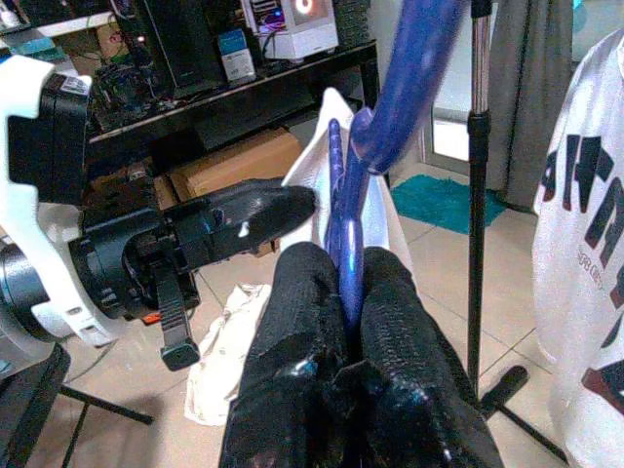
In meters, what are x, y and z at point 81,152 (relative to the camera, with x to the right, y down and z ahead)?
(-0.077, -0.026, 0.131)

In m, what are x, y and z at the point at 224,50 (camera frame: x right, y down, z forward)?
(-0.273, -0.560, 1.220)

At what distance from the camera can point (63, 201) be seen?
0.136 m

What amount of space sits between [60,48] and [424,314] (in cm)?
145.8

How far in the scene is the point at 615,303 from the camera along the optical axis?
416 mm

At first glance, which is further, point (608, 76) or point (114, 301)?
point (608, 76)

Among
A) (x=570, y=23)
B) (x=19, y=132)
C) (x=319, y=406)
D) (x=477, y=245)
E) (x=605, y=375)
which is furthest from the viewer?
(x=570, y=23)

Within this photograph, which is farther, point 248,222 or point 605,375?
point 605,375

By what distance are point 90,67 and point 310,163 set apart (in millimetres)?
1360

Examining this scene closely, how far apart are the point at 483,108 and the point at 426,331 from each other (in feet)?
1.772

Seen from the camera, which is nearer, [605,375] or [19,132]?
[19,132]

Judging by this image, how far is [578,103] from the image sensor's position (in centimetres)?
48.7

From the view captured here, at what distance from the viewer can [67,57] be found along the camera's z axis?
1180 mm

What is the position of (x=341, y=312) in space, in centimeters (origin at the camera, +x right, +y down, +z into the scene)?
(0.5, 1.5, 7.1)

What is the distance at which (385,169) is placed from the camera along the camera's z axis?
0.206 ft

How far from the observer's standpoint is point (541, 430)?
2.786ft

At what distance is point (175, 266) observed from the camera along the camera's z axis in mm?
171

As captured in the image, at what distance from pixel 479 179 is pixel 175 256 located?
51.7cm

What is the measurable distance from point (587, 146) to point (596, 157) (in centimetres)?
2.2

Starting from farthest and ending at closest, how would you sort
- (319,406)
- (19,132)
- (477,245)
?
(477,245) > (19,132) > (319,406)

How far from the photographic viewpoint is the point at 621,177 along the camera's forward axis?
400 mm

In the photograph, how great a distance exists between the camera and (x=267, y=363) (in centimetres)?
6.1

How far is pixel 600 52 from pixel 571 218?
0.651ft
